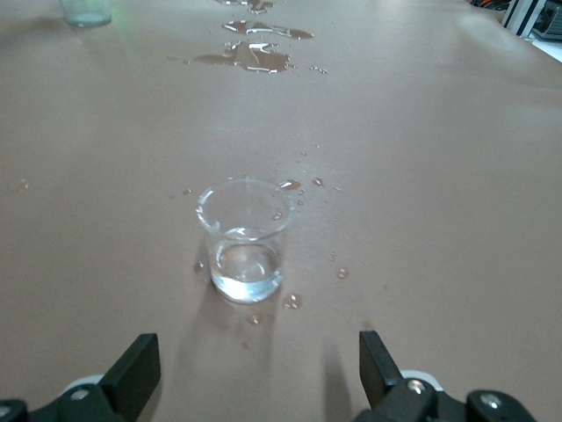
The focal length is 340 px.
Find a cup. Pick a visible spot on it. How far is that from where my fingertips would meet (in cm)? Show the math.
Where the fingertips would meet: at (260, 336), depth ≈ 16.4 cm
Cup: at (244, 213), depth ≈ 25.2 cm
Forward = object depth − fingertip depth = 25.2 − 16.4 = 8.8 cm
Right of the fingertips ≈ -1.8 cm
Down from the fingertips ≈ -5.9 cm
Total distance = √(forward² + right² + down²) = √(8.8² + (-1.8)² + (-5.9)²) = 10.7 cm
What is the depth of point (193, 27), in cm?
58.6
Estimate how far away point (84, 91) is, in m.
0.391
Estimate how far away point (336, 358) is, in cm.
18.7
